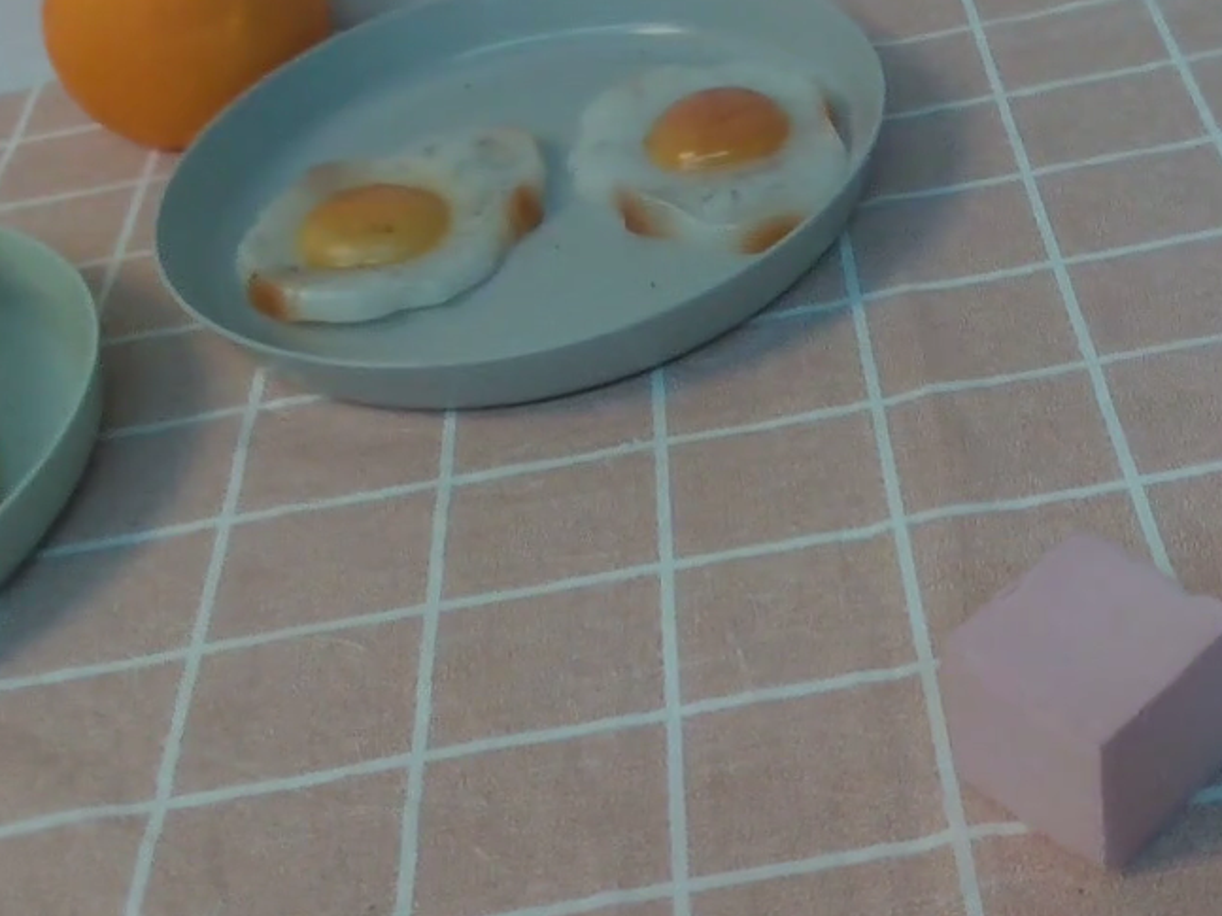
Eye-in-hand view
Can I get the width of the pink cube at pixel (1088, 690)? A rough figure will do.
5 centimetres

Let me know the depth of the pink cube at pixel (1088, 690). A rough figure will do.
26 centimetres

